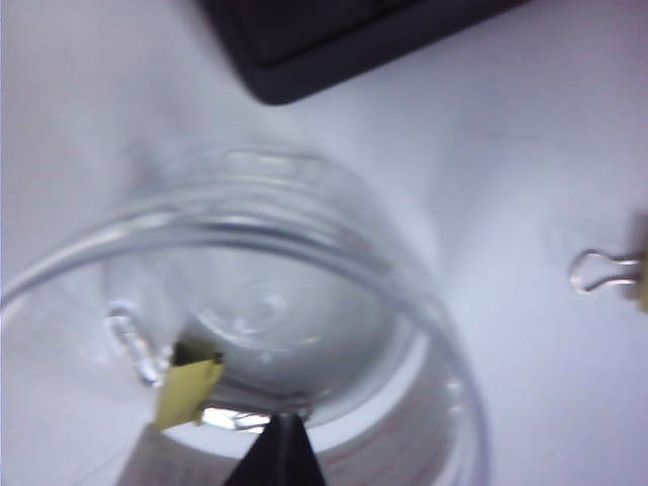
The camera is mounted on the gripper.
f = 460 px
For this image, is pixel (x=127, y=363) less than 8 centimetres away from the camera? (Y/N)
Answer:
N
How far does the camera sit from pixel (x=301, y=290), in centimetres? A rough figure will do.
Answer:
14
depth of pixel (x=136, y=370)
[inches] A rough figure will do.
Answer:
6
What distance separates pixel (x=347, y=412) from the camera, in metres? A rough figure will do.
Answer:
0.16
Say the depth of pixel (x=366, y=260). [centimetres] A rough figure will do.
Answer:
13
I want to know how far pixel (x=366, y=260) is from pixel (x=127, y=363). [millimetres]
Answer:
83
